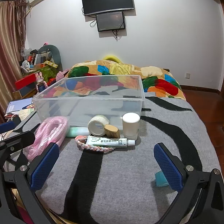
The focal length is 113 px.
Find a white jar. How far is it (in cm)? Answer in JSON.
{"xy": [131, 125], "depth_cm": 17.4}
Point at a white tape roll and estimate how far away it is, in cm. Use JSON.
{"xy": [98, 125], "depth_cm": 20.3}
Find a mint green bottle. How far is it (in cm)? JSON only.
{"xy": [77, 132], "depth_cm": 22.0}
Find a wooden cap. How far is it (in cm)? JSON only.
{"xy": [112, 129], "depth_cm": 17.9}
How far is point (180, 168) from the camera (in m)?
0.061
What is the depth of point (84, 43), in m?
1.523
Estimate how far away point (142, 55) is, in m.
1.485
